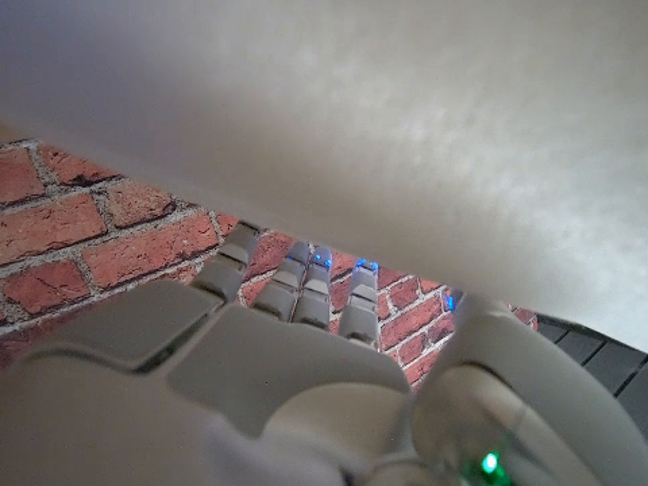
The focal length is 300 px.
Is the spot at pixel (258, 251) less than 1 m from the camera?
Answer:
Yes
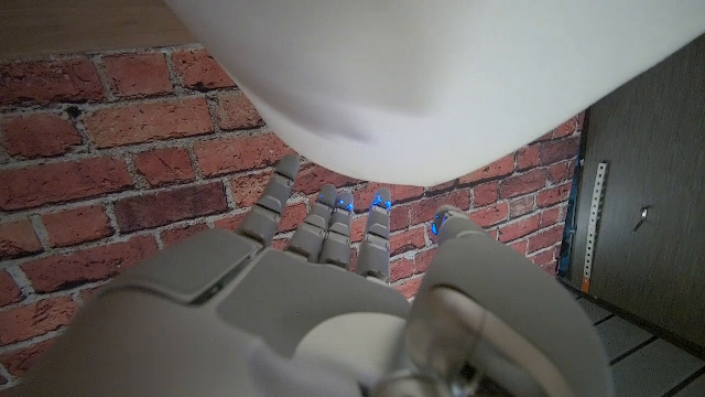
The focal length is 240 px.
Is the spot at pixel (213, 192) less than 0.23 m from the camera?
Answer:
No
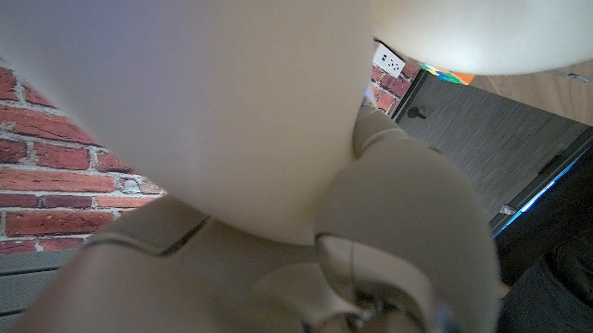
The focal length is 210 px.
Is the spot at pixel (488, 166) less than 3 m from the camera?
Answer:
Yes
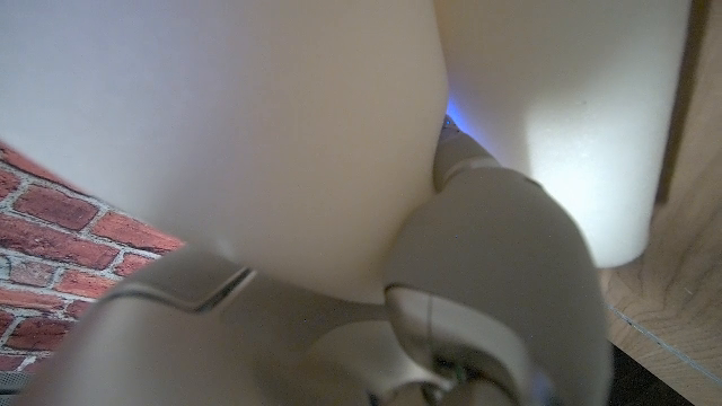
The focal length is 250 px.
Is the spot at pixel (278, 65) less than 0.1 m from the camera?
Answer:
Yes
